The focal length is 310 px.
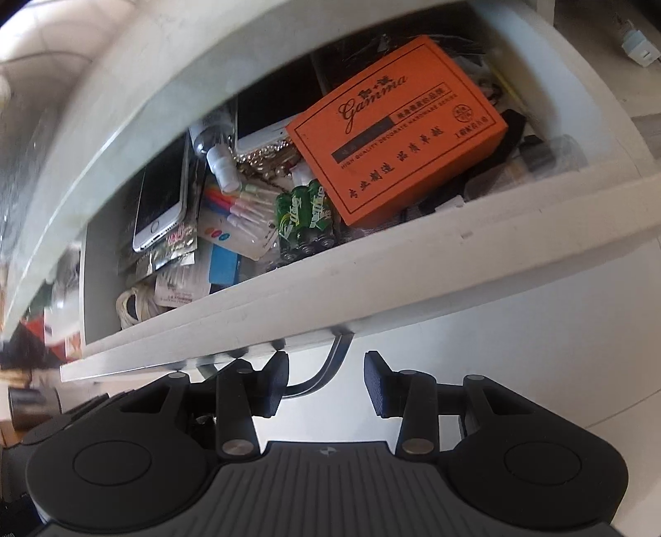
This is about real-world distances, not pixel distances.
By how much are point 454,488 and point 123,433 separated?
72mm

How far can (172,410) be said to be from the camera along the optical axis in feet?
0.226

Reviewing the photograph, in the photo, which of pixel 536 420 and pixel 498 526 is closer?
pixel 498 526

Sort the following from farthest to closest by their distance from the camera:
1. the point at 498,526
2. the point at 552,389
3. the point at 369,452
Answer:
the point at 552,389, the point at 369,452, the point at 498,526

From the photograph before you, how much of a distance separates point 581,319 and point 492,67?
0.219 m

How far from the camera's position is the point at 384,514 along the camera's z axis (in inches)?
1.59

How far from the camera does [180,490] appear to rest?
42 millimetres

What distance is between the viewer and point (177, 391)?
0.079m

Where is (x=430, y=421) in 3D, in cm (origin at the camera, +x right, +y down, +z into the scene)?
(2.5, 3.4, 6.9)

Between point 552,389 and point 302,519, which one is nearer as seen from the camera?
point 302,519

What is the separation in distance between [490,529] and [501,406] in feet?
0.167

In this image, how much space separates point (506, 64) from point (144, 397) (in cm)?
27.8

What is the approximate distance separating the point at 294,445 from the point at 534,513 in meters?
0.051

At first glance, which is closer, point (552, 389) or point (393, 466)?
point (393, 466)

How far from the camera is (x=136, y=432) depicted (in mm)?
56

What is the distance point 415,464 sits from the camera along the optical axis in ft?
0.173

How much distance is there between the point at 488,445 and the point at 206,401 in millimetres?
81

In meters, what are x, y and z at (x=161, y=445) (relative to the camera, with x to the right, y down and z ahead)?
(-0.037, 0.035, 0.053)

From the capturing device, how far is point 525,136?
16.2cm

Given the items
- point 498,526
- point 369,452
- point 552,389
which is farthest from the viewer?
point 552,389

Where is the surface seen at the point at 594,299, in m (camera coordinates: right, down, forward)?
(0.228, 0.011, 0.192)

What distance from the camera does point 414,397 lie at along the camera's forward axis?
0.272ft

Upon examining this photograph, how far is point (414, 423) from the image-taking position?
68 mm
